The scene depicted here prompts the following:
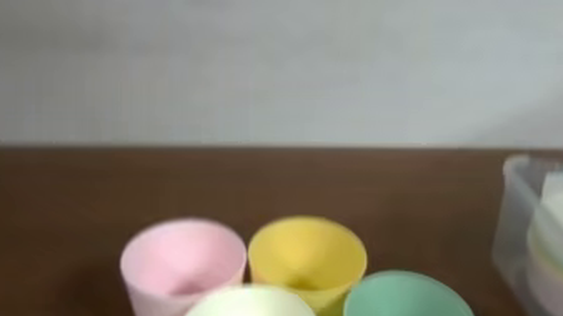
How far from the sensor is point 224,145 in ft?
2.143

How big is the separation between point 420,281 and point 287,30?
353mm

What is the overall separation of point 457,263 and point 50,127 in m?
0.472

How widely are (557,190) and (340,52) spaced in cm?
28.0

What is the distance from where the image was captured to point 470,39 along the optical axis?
1.992 ft

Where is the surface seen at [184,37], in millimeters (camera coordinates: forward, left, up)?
(598, 104, 130)

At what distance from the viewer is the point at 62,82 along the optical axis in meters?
0.618

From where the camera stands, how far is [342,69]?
62.1 cm

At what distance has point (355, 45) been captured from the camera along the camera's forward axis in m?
0.608

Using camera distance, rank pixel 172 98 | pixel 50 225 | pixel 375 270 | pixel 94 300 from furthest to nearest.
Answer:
pixel 172 98, pixel 50 225, pixel 375 270, pixel 94 300

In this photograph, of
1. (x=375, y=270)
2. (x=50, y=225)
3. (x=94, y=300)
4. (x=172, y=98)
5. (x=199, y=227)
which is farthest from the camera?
(x=172, y=98)

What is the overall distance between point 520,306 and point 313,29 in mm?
353

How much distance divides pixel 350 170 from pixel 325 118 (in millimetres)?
79

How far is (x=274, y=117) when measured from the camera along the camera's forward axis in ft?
2.123

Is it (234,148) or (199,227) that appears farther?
(234,148)

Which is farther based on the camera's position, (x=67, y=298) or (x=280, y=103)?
(x=280, y=103)

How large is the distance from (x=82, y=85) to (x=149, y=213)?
0.618 feet

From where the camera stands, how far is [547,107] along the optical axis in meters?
0.652

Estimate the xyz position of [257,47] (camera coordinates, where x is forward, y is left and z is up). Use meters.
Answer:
(0.605, 0.025, 0.122)

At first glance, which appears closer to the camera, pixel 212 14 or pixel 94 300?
pixel 94 300

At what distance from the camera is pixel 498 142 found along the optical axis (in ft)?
2.213

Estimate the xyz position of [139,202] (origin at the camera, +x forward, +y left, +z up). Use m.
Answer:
(0.543, 0.138, -0.043)

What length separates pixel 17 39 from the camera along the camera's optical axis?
1.951ft
